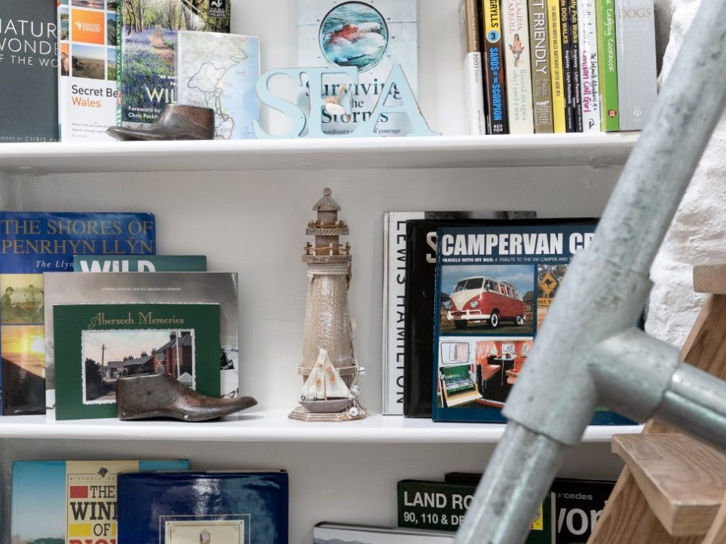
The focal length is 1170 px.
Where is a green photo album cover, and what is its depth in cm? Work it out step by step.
Location: (131, 351)
Edges: (56, 366), (220, 332)
Size in pixels = √((220 - 56)² + (366 - 332)²) = 167 px
Actual size ≈ 22.9 cm
Depth = focal length × actual size / size in pixels = 1170 × 22.9 / 167 = 160.4 cm
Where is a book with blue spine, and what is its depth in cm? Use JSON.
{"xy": [29, 285], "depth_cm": 163.1}
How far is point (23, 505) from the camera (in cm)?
166.2
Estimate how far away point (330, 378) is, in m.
1.593
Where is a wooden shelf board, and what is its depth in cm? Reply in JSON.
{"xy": [304, 151], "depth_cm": 150.8}
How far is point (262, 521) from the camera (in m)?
1.670
